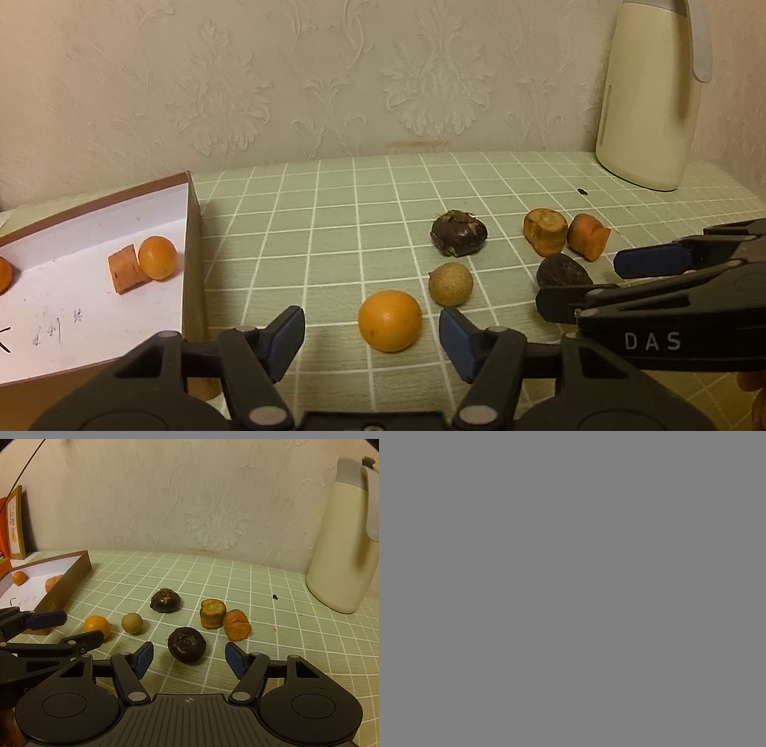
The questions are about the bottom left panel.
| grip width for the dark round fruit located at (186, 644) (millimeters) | 40 |
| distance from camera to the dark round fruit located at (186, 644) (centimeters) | 17.1 |
